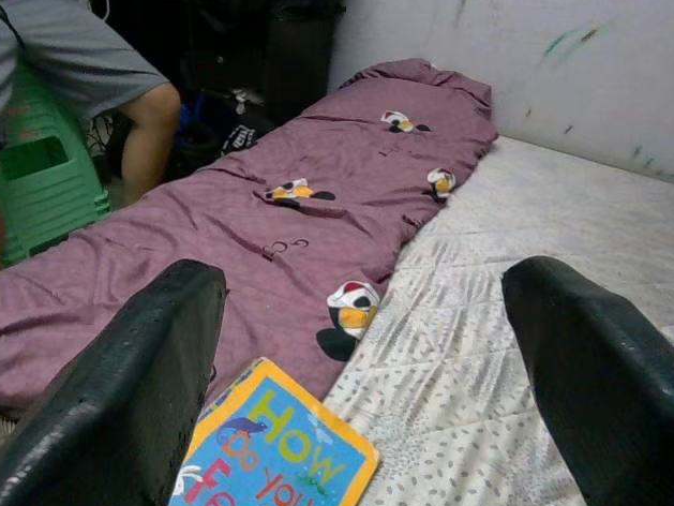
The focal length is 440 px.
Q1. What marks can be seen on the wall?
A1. Greenish and dark smudges

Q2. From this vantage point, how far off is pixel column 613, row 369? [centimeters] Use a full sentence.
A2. The estimated depth of pixel column 613, row 369 from the camera is 6.6 cm.

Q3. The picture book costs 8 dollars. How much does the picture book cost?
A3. The picture book costs 8 dollars.

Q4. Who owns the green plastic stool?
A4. Can't tell from the photo

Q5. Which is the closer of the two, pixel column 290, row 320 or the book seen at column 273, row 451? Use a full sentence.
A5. Checking pixel column 290, row 320 against the book seen at column 273, row 451, the one with less depth is the book seen at column 273, row 451.

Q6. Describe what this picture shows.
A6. Between two dark gripper fingers, a colorful children's book lies on a bed with a pale patterned sheet and a purple blanket, while a person in grey shorts is partly visible near a green plastic stool.

